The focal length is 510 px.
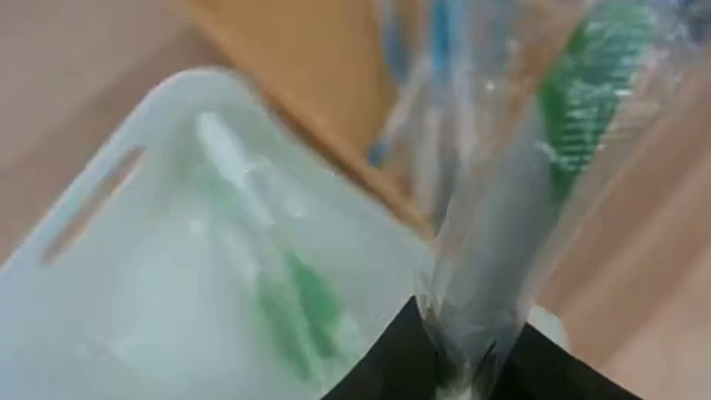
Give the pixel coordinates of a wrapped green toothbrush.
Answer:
(535, 179)

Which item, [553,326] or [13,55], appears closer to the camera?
[13,55]

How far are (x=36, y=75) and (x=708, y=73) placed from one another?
0.393 metres

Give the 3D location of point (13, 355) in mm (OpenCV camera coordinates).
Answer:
(-156, 72, 244)

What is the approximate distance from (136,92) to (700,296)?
0.355 metres

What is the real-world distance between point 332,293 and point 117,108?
139 mm

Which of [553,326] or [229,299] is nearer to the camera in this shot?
[229,299]

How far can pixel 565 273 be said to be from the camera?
291 mm

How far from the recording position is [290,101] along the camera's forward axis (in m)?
0.261

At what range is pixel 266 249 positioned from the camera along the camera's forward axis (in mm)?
257

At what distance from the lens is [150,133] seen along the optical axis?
262 millimetres

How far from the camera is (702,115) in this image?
31.5 cm

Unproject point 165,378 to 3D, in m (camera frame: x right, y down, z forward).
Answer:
(-0.089, 0.085, 0.244)

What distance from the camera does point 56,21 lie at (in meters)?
0.263

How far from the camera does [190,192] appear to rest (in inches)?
10.22

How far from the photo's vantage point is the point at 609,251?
0.974 feet

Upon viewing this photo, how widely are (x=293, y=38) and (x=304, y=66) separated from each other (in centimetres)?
1.6

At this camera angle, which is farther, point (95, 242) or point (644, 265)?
point (644, 265)
